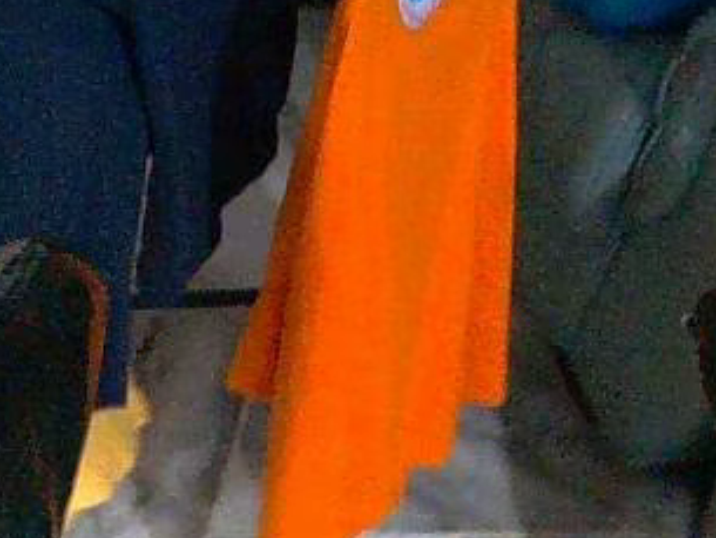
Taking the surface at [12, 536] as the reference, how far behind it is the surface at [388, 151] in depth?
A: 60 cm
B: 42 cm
B
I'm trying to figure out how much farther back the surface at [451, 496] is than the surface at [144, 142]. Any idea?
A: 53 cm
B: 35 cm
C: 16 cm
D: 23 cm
A
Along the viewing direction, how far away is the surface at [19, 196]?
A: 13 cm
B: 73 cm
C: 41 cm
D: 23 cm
C
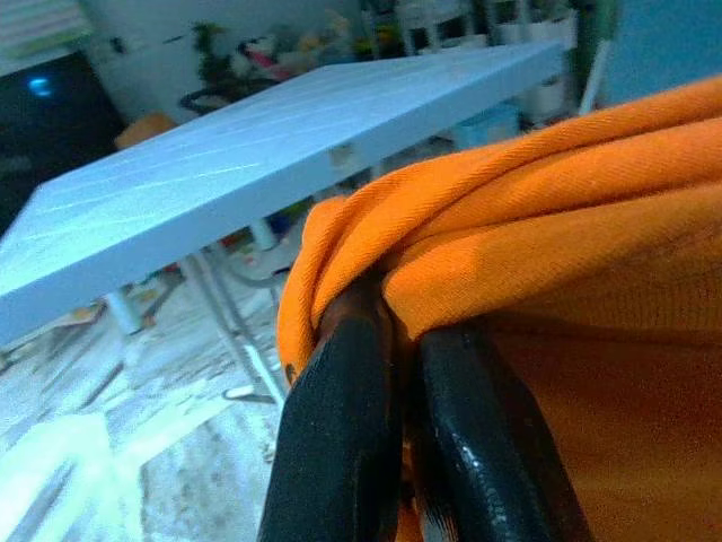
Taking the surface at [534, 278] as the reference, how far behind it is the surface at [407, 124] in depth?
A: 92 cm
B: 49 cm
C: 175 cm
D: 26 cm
B
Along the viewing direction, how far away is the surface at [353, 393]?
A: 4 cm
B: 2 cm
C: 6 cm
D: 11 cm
C
